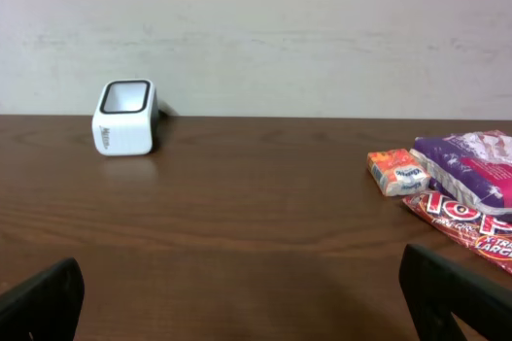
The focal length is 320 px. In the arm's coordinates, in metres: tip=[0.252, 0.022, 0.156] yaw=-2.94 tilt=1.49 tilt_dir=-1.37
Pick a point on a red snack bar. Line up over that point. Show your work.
Red snack bar: pixel (509, 247)
Where the gripper would land: below the picture
Offset right in the picture ≈ 0.257 m
Offset up in the picture ≈ 0.156 m
Picture right, in the arm's axes = (cos(yaw), sin(yaw)) = (cos(-2.94), sin(-2.94)) = (-0.980, -0.200)
Picture up, in the arm's axes = (-sin(yaw), cos(yaw)) = (0.200, -0.980)
Move = offset right * picture right + offset up * picture up = 0.257 * (-0.980, -0.200) + 0.156 * (0.200, -0.980) = (-0.221, -0.204) m
Target = tip + move = (0.252, 0.022) + (-0.221, -0.204) = (0.031, -0.182) m
Length of the move = sqrt((-0.221)^2 + (-0.204)^2) = 0.301 m
Lined up before the move (within 0.02 m)? 0.301 >= 0.02, so no
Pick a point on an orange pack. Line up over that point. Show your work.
Orange pack: pixel (401, 177)
Where the gripper would land: below the picture
Offset right in the picture ≈ 0.200 m
Offset up in the picture ≈ 0.259 m
Picture right, in the arm's axes = (cos(yaw), sin(yaw)) = (cos(-2.94), sin(-2.94)) = (-0.980, -0.200)
Picture up, in the arm's axes = (-sin(yaw), cos(yaw)) = (0.200, -0.980)
Move = offset right * picture right + offset up * picture up = 0.200 * (-0.980, -0.200) + 0.259 * (0.200, -0.980) = (-0.144, -0.294) m
Target = tip + move = (0.252, 0.022) + (-0.144, -0.294) = (0.108, -0.272) m
Length of the move = sqrt((-0.144)^2 + (-0.294)^2) = 0.327 m
Lined up before the move (within 0.02 m)? 0.327 >= 0.02, so no
